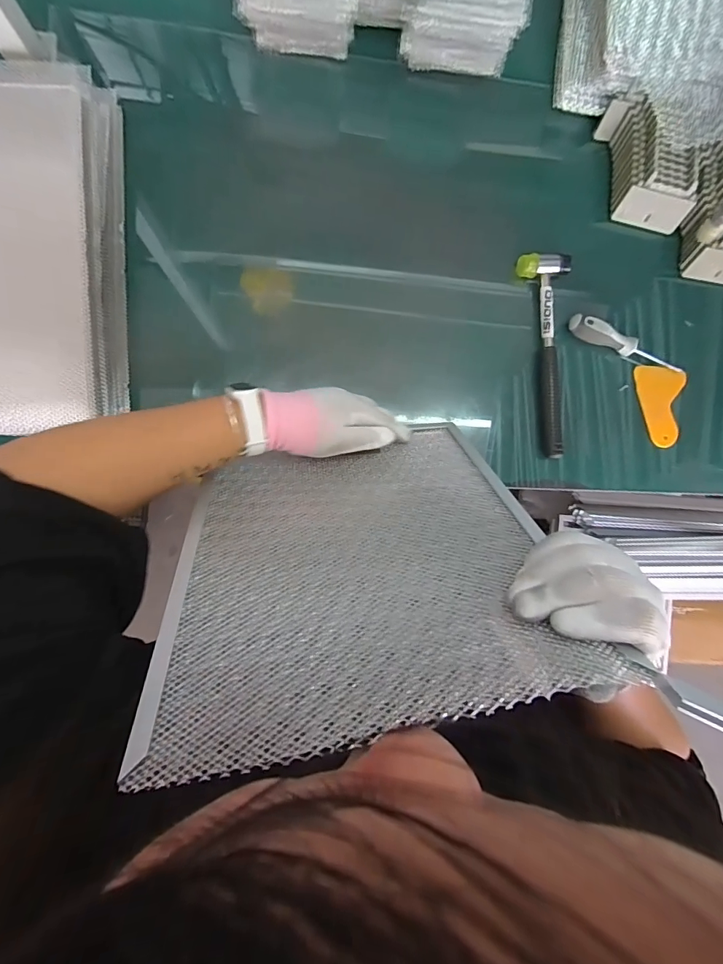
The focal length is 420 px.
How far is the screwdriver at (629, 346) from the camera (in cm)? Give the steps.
Edges: (569, 320), (682, 371)
Real span across the line of sight ≈ 15.5 cm
Apparent span = √((682 - 569)² + (371 - 320)²) = 124 px
Depth = focal length × real span / apparent span = 420 × 15.5 / 124 = 52.5 cm
